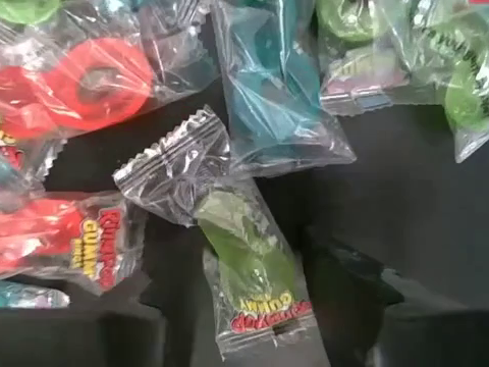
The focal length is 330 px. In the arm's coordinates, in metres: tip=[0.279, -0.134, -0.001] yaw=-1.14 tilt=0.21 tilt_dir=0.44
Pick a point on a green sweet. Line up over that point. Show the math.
Green sweet: pixel (247, 267)
Spot straight below the gripper: (251, 241)
Error right in the picture ~ -0.003 m
Error up in the picture ~ -0.002 m
Picture right, in the arm's axes = (cos(yaw), sin(yaw)) = (cos(-1.14), sin(-1.14)) = (0.418, -0.909)
Picture up, in the arm's axes = (-sin(yaw), cos(yaw)) = (0.909, 0.418)
Move = error right * picture right + error up * picture up = -0.003 * (0.418, -0.909) + (-0.002) * (0.909, 0.418) = (-0.003, 0.002) m
New position = tip + move = (0.279, -0.134) + (-0.003, 0.002) = (0.276, -0.132) m
Distance to move = sqrt((-0.003)**2 + 0.002**2) = 0.004 m
Already lined up (within 0.02 m)? 0.004 < 0.02, so yes
